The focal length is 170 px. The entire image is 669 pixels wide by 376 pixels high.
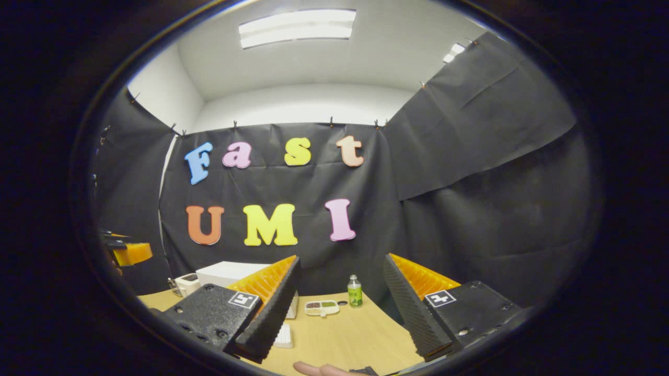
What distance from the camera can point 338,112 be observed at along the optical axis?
1.78m

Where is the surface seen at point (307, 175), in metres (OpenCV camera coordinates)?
(-0.195, -0.126, 1.124)

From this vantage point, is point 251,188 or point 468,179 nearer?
point 468,179

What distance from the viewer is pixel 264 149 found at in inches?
44.13

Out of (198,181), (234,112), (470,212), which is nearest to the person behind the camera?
(470,212)

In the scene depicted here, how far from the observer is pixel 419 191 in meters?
0.90

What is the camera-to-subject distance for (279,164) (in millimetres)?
1116

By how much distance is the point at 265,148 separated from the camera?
3.687 ft

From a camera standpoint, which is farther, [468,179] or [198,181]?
[198,181]

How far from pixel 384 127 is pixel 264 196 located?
3.739 ft

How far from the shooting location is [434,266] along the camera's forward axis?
2.426ft

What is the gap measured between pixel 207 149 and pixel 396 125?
1.49m

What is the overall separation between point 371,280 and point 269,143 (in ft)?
4.33

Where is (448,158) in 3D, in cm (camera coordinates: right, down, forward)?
(56.3, -18.8, 68.8)

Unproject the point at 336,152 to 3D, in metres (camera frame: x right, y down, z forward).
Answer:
(0.005, -0.329, 1.204)

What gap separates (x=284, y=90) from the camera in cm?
181.8

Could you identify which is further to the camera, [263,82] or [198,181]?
[263,82]

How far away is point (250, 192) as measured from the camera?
101.3cm

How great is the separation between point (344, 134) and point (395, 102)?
4.801 ft

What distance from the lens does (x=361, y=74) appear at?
5.974 feet

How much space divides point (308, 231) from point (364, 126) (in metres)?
1.05

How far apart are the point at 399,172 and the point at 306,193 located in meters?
0.66

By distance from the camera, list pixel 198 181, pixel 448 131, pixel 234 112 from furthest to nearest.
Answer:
1. pixel 234 112
2. pixel 198 181
3. pixel 448 131
